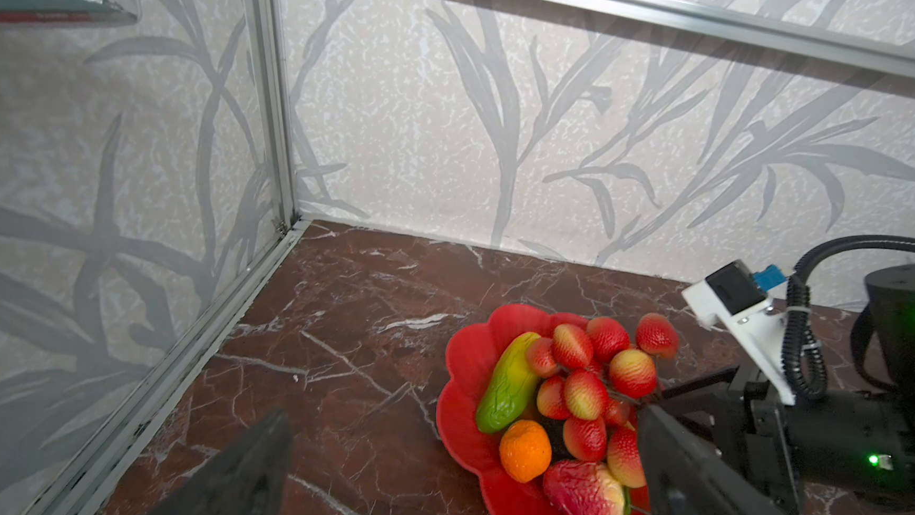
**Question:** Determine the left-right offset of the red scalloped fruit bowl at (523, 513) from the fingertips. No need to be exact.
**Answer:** 5cm right

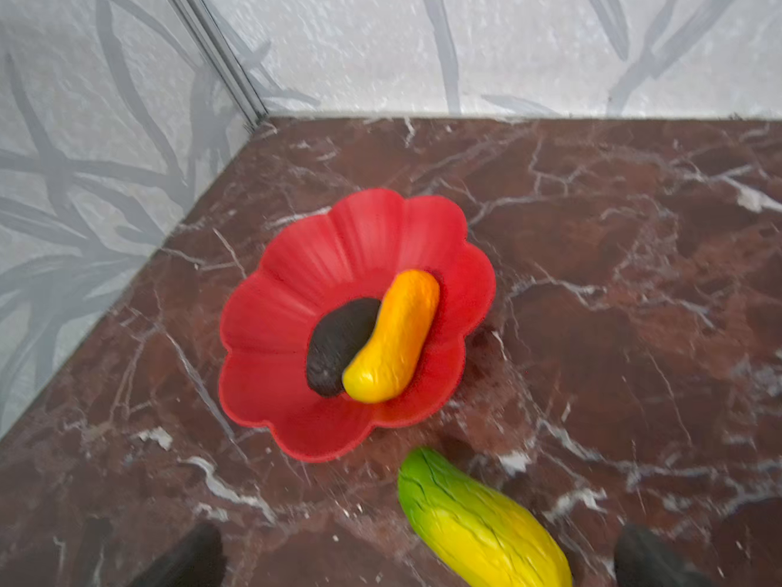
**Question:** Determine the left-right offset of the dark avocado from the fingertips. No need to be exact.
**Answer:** 6cm left

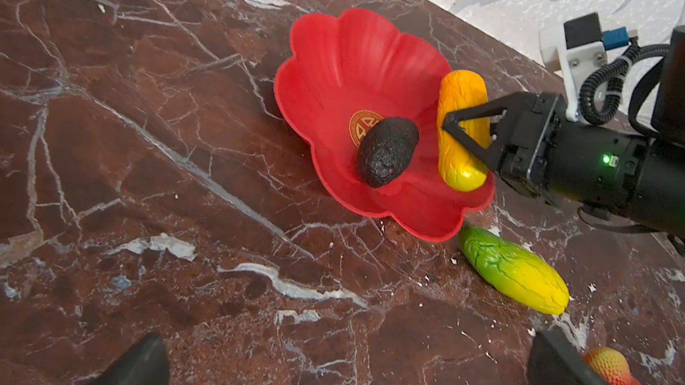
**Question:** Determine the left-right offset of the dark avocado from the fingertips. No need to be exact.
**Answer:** 4cm right

